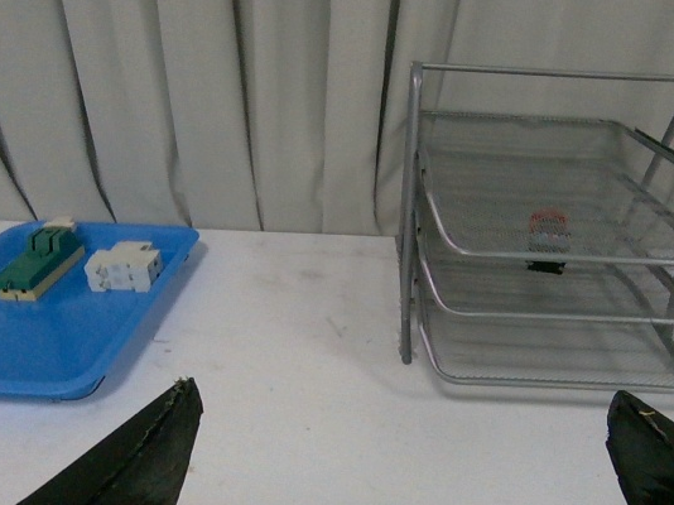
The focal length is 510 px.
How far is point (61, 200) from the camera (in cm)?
71.4
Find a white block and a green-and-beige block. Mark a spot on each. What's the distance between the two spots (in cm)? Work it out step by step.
White block: pixel (121, 268), depth ≈ 58.3 cm
Green-and-beige block: pixel (35, 258), depth ≈ 60.4 cm
Gap across the image ≈ 11.5 cm
Depth gap = 60.4 - 58.3 = 2.1 cm
Distance = sqrt(gap across the image^2 + depth gap^2) = sqrt(11.5^2 + 2.1^2) = 11.7 cm
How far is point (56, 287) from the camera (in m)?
0.602
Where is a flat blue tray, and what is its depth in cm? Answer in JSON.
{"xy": [35, 336], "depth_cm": 52.3}
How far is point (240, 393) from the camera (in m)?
0.461
